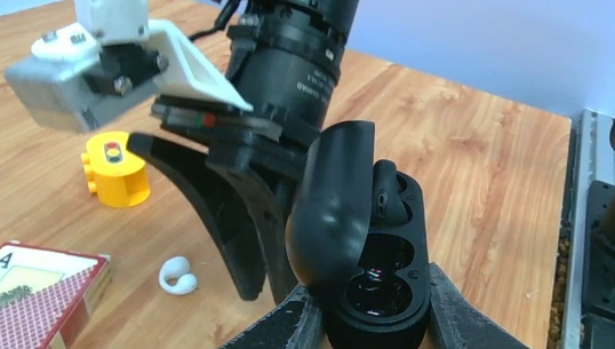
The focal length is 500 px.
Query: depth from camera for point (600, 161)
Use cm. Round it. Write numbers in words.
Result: Fifty-four centimetres
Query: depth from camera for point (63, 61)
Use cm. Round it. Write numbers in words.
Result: Eighteen centimetres
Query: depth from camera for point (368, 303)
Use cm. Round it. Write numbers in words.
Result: Eleven centimetres
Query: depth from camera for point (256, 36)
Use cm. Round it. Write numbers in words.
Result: Twenty-five centimetres
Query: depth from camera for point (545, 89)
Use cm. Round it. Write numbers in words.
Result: Sixty-seven centimetres
